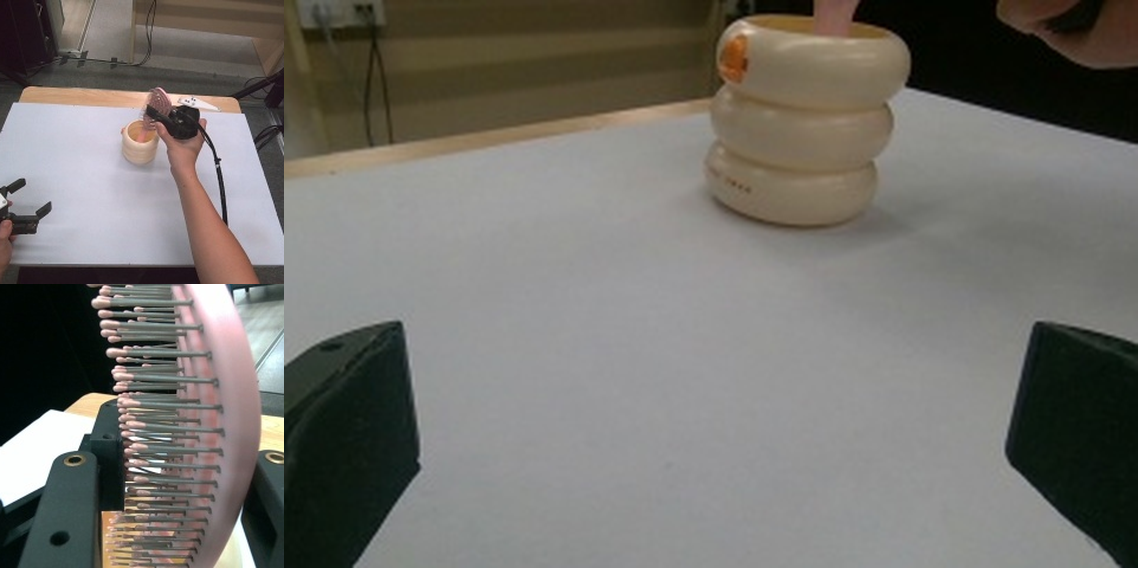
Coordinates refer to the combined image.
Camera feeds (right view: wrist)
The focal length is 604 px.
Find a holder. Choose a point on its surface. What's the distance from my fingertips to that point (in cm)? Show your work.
Where the fingertips would meet: pixel (701, 343), depth ≈ 11.2 cm
Holder: pixel (809, 126), depth ≈ 30.8 cm
Ahead = object depth − fingertip depth = 30.8 − 11.2 = 19.6 cm
Right of the fingertips ≈ 7.3 cm
Down from the fingertips ≈ -10.8 cm
Straight-line distance = √(ahead² + right² + down²) = √(19.6² + 7.3² + (-10.8)²) = 23.5 cm
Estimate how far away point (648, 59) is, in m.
1.662
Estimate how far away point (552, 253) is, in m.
0.303
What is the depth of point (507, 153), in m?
0.427
